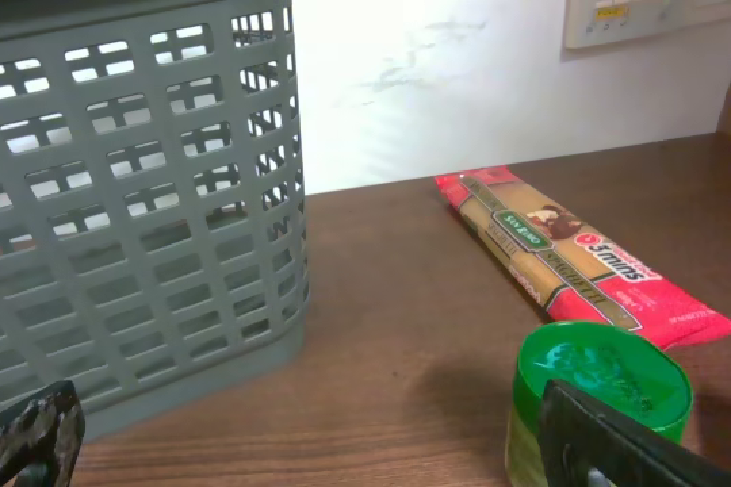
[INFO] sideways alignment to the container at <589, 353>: right: 12.7 cm
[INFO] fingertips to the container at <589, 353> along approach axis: 9.0 cm
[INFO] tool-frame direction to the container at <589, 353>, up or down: down
